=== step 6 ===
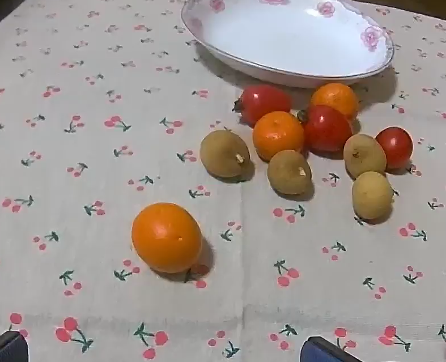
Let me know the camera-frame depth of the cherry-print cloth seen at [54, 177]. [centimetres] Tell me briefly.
24.7 centimeters from the camera.
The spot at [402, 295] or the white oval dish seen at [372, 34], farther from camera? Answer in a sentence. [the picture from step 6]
The white oval dish seen at [372, 34] is farther.
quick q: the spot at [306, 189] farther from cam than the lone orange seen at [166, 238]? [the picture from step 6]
yep
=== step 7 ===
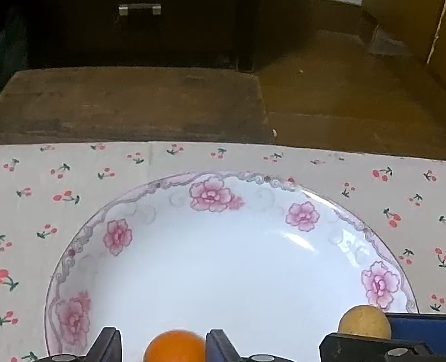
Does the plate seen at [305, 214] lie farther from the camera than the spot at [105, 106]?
nope
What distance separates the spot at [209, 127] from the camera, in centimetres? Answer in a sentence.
That's 37.9 centimeters.
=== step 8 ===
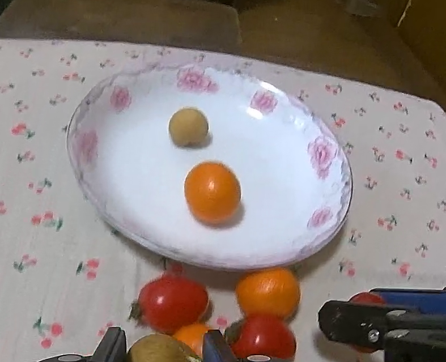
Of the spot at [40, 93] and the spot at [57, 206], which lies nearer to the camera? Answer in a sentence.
The spot at [57, 206] is closest.
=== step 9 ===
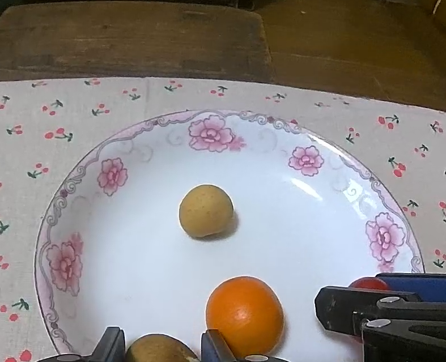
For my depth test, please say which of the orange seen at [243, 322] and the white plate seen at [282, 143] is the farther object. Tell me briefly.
Looks like the white plate.
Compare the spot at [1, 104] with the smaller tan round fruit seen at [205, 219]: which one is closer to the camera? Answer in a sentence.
The smaller tan round fruit seen at [205, 219] is the nearer one.
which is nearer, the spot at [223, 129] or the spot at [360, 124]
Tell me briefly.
The spot at [223, 129].
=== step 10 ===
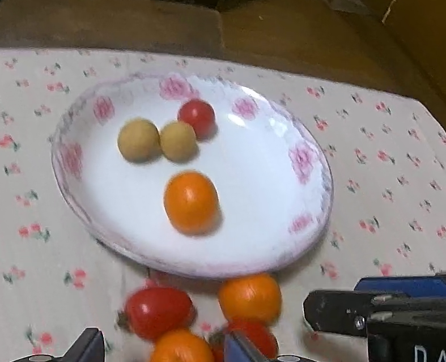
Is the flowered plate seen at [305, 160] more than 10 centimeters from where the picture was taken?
yep
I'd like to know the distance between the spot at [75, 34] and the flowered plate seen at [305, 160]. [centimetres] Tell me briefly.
Estimated: 28.3 centimeters.
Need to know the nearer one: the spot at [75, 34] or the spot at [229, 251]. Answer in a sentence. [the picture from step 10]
The spot at [229, 251] is closest.
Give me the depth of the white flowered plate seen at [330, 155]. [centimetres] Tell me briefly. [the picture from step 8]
About 29.7 centimeters from the camera.
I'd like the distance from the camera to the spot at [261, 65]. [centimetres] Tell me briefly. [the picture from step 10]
96.8 centimeters from the camera.
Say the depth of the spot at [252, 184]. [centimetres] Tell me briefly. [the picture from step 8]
Roughly 29.1 centimeters.
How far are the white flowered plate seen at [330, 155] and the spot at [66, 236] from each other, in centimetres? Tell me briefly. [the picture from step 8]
~18.6 centimeters
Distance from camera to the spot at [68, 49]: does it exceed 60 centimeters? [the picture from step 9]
nope
